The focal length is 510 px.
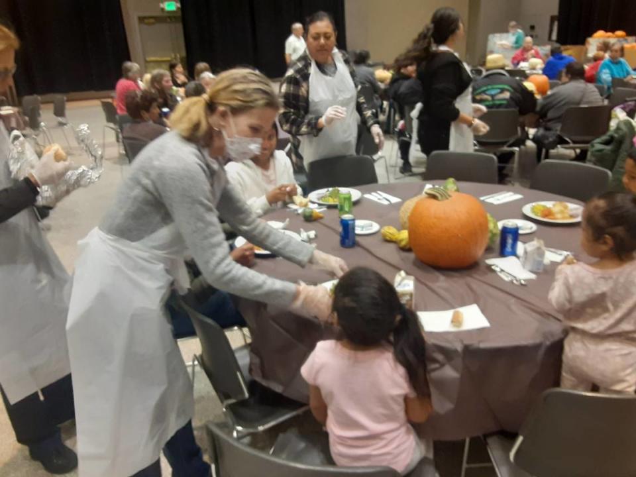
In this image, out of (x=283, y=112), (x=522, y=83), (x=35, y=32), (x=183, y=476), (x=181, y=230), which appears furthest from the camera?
(x=35, y=32)

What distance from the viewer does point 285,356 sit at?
1.77m

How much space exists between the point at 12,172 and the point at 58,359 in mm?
789

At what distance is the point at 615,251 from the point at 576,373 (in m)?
0.38

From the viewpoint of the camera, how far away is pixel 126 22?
1241 cm

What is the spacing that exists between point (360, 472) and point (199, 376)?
1.98 meters

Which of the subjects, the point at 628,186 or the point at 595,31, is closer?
the point at 628,186

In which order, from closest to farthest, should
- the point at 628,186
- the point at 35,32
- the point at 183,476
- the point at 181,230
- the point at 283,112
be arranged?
1. the point at 181,230
2. the point at 183,476
3. the point at 628,186
4. the point at 283,112
5. the point at 35,32

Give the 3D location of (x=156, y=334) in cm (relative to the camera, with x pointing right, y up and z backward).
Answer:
(-52, -31, -163)

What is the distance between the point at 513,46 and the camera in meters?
10.4

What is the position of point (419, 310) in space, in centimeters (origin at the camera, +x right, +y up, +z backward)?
(33, -23, -165)

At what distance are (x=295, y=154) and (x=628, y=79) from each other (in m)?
5.71

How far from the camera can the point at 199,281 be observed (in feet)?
7.18

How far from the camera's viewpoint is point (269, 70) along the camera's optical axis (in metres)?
13.9

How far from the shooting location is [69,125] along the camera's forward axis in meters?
7.26

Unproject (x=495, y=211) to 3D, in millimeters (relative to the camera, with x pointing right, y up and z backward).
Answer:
(851, 128, -2418)

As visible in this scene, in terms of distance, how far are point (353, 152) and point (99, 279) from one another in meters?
2.29

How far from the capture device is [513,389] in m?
1.54

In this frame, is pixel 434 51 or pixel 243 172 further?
pixel 434 51

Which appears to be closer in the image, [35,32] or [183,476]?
[183,476]

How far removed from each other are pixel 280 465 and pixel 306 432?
2.69 ft

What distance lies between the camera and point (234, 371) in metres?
1.74

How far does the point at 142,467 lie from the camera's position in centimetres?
174
